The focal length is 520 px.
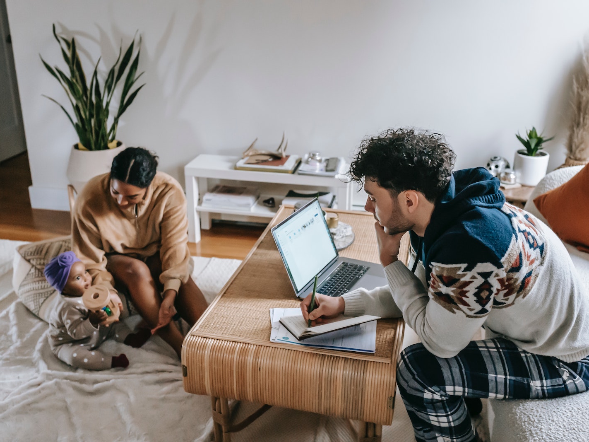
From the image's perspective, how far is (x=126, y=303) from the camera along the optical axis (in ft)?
7.20

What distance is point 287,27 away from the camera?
296 centimetres

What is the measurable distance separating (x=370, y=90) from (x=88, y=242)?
1.77 meters

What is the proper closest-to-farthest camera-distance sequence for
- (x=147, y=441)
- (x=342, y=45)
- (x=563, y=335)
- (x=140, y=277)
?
(x=563, y=335)
(x=147, y=441)
(x=140, y=277)
(x=342, y=45)

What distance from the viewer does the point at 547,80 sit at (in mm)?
2797

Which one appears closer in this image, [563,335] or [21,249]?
[563,335]

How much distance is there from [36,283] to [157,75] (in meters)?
1.50

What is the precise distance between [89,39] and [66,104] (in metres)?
0.44

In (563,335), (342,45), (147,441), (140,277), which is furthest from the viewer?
(342,45)

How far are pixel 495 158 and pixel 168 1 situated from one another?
81.4 inches

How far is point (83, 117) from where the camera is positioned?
3.03 m

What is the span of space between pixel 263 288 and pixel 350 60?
1.78 metres

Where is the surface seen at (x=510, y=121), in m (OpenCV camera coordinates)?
(1.21, -0.56, 2.91)

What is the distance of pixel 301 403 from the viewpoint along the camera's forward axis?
1.34 meters

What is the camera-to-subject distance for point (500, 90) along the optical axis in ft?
9.39

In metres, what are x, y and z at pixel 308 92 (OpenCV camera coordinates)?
(0.08, -0.76, 3.06)

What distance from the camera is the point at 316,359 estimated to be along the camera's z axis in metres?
1.30

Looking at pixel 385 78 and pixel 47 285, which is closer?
pixel 47 285

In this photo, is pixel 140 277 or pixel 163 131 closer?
pixel 140 277

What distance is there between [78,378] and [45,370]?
0.45 ft

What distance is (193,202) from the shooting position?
3054mm

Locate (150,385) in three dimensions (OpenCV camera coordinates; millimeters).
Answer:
(-519, 592, 1876)

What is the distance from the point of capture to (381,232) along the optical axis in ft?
4.62
